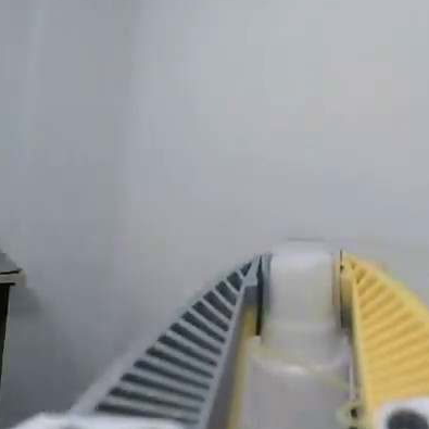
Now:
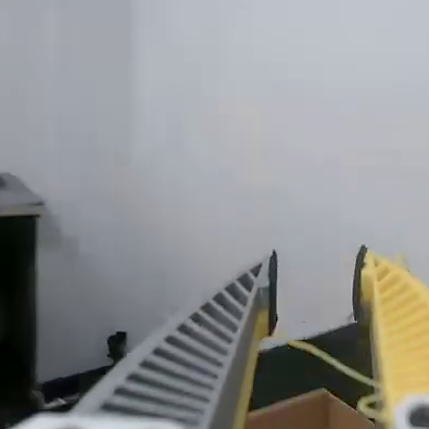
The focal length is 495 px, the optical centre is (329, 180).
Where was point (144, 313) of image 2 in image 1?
hidden
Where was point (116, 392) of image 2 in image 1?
on the gripper
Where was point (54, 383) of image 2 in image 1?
out of view
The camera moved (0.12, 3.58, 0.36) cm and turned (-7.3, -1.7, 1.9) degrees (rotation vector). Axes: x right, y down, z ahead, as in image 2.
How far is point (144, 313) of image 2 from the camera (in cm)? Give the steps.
Match in image 1: hidden, so can't triangulate
Estimated depth ≈ 148.7 cm
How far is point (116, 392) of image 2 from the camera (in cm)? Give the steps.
Match in image 1: it moves with the camera, so can't triangulate
Estimated depth ≈ 8.2 cm
